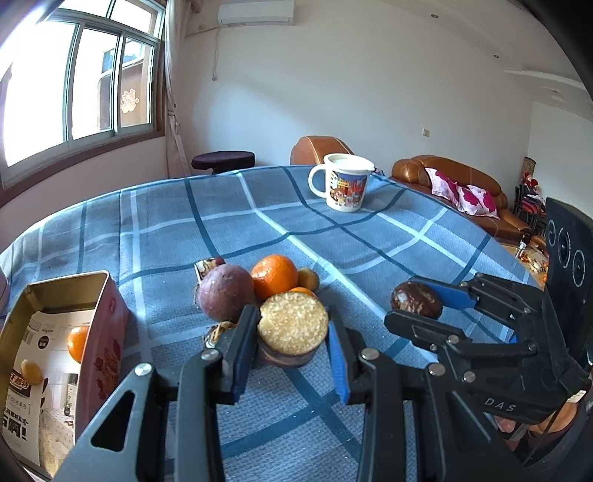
Operator: Give the 3D distance separating the point at <186, 380> and the point at <151, 273>. Answer in a sentence.
Robot: The point at <186, 380> and the point at <151, 273> sit about 8.3 inches from each other.
Operator: Where along the depth axis is the point at <114, 293>, counting from the camera? Answer in a sentence.
Robot: From where the picture was taken, the point at <114, 293> is about 6.2 inches away.
Operator: What's the distance to the point at <166, 380> from the camera position? Answer in a sentence.
Robot: The distance between the camera and the point at <166, 380> comes out to 2.5 inches.
Operator: Give the depth of the point at <186, 380> relative to the camera. Answer in a sentence.
Robot: The range from the camera to the point at <186, 380> is 2.4 inches.
